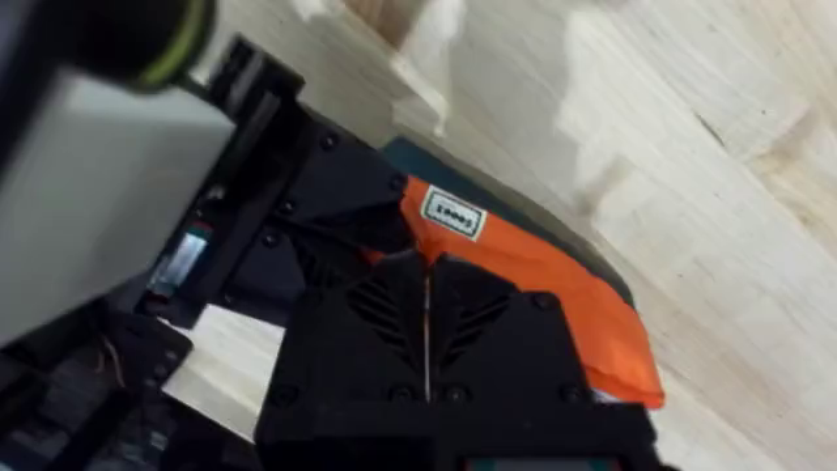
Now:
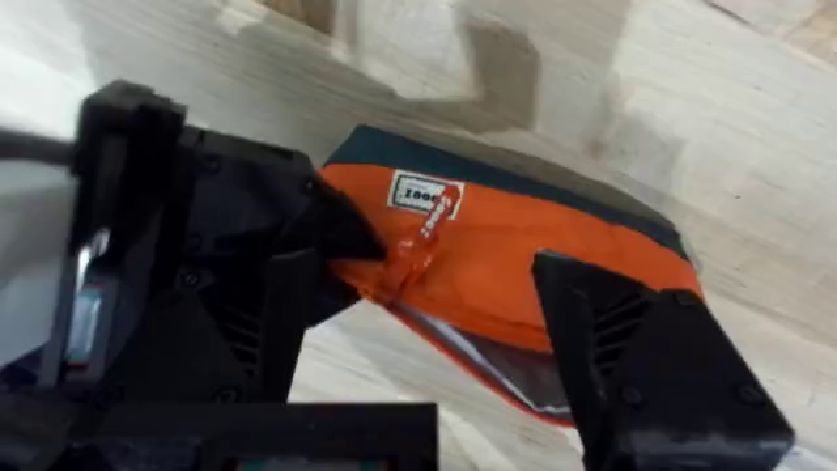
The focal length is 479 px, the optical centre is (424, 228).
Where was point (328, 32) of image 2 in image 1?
[395, 45]
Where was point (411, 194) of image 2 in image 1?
[442, 210]
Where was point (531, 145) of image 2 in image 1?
[536, 193]
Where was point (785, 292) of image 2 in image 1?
[692, 360]
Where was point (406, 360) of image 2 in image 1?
hidden
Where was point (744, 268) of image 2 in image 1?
[668, 335]
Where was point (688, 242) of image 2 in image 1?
[636, 304]
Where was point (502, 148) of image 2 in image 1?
[512, 189]
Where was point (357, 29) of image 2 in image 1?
[422, 52]
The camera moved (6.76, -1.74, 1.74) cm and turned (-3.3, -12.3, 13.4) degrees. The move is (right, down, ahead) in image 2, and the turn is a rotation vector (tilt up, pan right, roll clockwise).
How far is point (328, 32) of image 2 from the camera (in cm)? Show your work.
In image 1: (395, 45)
Lens distortion: small
With the camera's turn undone = (395, 45) rotated by (3.3, 12.3, -13.4) degrees = (452, 13)
Parallax in x = 452 - 328 = 124 px
Pixels from centre = 452 - 424 = 28 px
Depth = (focal length * move right - pixels from centre * move ahead) / parallax = (479 * 6.76 - 28 * 1.74) / 124 = (3238.04 - 48.72) / 124 = 3189.32 / 124 = 25.7 cm
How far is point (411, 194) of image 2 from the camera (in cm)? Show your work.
In image 1: (442, 210)
Lens distortion: small
With the camera's turn undone = (442, 210) rotated by (3.3, 12.3, -13.4) degrees = (539, 165)
Parallax in x = 539 - 411 = 128 px
Pixels from centre = 539 - 424 = 115 px
Depth = (focal length * move right - pixels from centre * move ahead) / parallax = (479 * 6.76 - 115 * 1.74) / 128 = (3238.04 - 200.1) / 128 = 3037.94 / 128 = 23.7 cm
